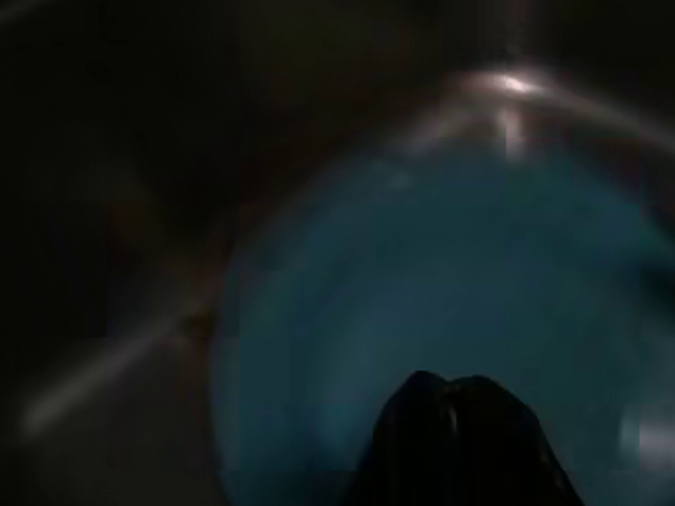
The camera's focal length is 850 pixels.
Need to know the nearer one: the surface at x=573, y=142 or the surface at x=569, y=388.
The surface at x=569, y=388

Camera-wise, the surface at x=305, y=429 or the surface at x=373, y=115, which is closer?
The surface at x=305, y=429

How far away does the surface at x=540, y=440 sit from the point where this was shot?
8.5 centimetres

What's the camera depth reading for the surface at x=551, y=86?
53.4 centimetres

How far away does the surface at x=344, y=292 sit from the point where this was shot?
18.1 centimetres

